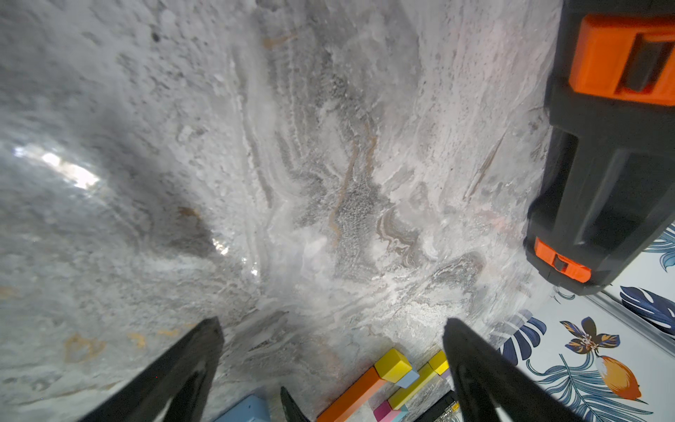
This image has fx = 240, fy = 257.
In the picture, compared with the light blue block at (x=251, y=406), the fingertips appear higher.
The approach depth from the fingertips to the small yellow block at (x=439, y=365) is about 17cm.
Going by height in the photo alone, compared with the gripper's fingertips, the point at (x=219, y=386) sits lower.
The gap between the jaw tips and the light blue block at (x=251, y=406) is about 14cm.
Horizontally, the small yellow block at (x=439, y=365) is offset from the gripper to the right.
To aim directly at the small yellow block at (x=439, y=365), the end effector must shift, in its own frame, down.
